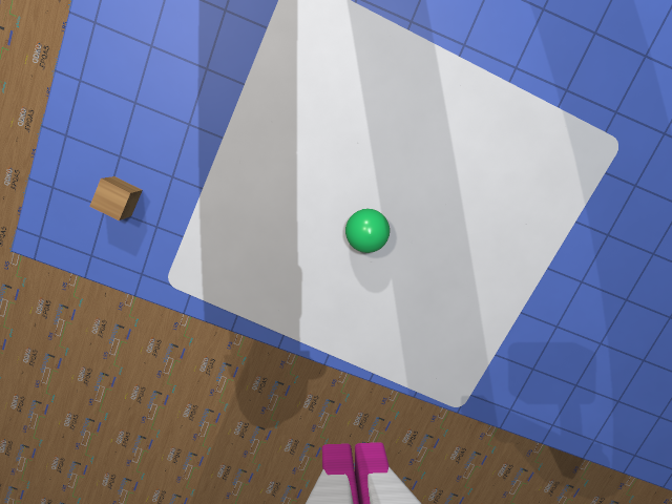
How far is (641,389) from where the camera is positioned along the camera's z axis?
50.4cm

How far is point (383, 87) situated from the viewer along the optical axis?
1.370 ft

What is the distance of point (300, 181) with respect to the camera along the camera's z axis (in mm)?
434

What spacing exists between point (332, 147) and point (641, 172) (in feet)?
1.00

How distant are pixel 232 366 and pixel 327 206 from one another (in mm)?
1016

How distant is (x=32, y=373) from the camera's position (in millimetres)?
1305

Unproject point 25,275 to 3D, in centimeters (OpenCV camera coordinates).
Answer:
(-89.6, 6.8, 123.4)

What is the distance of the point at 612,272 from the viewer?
0.47 m

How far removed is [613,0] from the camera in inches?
16.15

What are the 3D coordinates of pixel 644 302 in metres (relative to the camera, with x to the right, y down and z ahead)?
(0.325, 0.054, 0.480)

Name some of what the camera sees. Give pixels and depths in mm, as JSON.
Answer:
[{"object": "ball", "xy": [368, 230], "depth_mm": 405}, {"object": "block", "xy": [116, 197], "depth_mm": 402}]

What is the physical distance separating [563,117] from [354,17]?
0.721 feet

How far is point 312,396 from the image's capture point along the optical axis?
1.36m

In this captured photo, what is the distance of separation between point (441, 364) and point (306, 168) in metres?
0.26

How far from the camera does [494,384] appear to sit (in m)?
0.50

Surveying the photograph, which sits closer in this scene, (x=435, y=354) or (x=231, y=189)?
(x=231, y=189)
